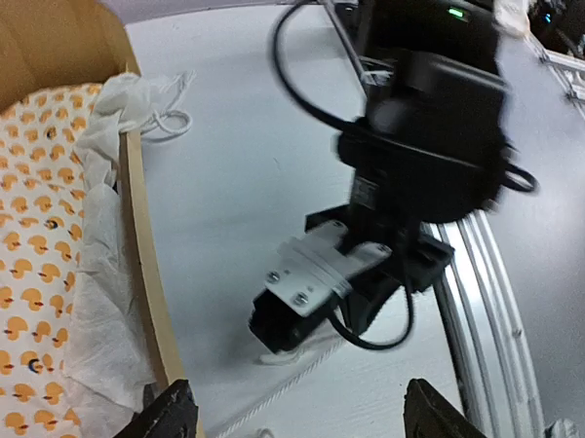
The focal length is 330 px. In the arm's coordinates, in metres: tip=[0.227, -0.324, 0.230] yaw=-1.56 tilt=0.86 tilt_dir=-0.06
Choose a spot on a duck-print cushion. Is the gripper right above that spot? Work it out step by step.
Duck-print cushion: pixel (42, 185)
Where the gripper would land: (282, 377)
Error right in the picture ≈ -0.204 m
Error up in the picture ≈ 0.127 m
Picture right, in the arm's axes = (cos(yaw), sin(yaw)) = (cos(-1.56), sin(-1.56)) = (0.011, -1.000)
Picture up, in the arm's axes = (-sin(yaw), cos(yaw)) = (1.000, 0.011)
Move = error right · picture right + error up · picture up = -0.204 · (0.011, -1.000) + 0.127 · (1.000, 0.011) = (0.125, 0.205) m
Goal = tip + move = (0.227, -0.324) + (0.125, 0.205) = (0.352, -0.119) m
Length of the move = √(0.125² + 0.205²) = 0.240 m
Lined up (within 0.02 m)? 0.240 ≥ 0.02, so no
